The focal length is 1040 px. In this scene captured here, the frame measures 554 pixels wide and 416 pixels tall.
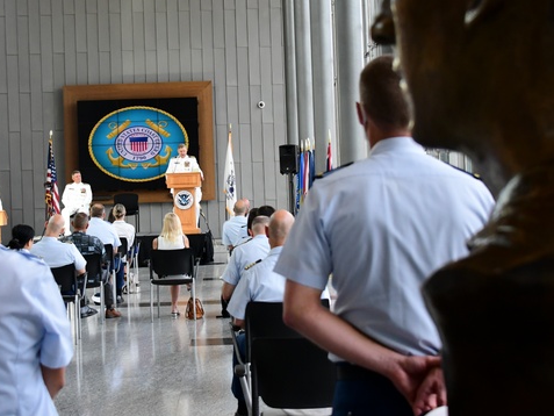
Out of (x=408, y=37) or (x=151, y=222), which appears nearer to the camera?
(x=408, y=37)

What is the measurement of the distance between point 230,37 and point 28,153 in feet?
16.9

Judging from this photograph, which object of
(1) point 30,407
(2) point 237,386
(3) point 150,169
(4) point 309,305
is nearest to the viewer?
(4) point 309,305

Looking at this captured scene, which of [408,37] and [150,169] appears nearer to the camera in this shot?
[408,37]

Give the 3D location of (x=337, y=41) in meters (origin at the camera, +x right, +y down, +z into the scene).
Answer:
(0.72, -1.99, 12.34)

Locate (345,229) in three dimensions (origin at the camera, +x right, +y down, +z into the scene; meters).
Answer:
(0.14, 0.04, 2.19)

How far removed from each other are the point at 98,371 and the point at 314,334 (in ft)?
19.7

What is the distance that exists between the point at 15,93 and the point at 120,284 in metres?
10.9

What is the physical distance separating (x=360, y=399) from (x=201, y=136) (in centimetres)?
2040

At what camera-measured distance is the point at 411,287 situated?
2.18m

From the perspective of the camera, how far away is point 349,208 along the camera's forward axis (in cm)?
220

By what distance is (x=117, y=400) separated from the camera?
22.3 feet

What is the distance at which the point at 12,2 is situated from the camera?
22.7 meters

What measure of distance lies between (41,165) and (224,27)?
16.6 ft

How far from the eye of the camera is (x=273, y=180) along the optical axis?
2318 centimetres

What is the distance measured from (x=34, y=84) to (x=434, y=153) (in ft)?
49.9

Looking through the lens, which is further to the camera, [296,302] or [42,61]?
[42,61]

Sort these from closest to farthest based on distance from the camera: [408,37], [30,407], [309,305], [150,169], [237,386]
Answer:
[408,37], [309,305], [30,407], [237,386], [150,169]

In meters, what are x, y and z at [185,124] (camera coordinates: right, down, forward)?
(-1.99, -1.80, 22.39)

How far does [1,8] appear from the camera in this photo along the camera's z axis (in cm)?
2267

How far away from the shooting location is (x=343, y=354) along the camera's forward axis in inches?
83.8

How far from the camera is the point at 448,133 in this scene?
1.07 meters

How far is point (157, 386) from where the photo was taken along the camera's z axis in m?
7.20
